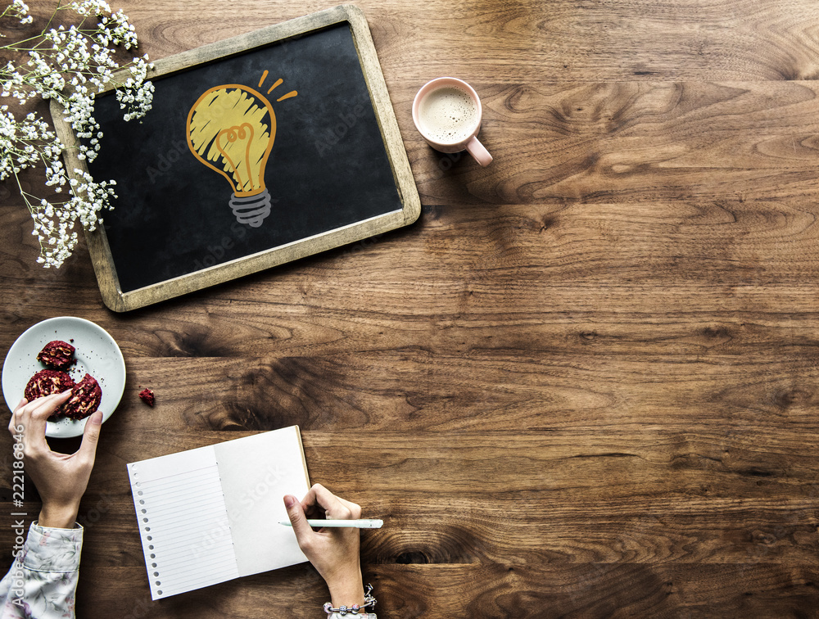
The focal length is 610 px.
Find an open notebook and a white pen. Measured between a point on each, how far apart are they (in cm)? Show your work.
Open notebook: at (218, 511), depth ≈ 78.2 cm
White pen: at (341, 523), depth ≈ 71.7 cm
Offset across the image ≈ 16.5 cm
Depth offset = 78.2 - 71.7 = 6.5 cm
Straight-line distance = sqrt(offset across the image^2 + depth offset^2) = sqrt(16.5^2 + 6.5^2) = 17.7 cm
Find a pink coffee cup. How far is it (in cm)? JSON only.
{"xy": [450, 117], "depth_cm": 77.2}
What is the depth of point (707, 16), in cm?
79.8
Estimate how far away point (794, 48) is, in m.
0.796
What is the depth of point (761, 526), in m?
0.777
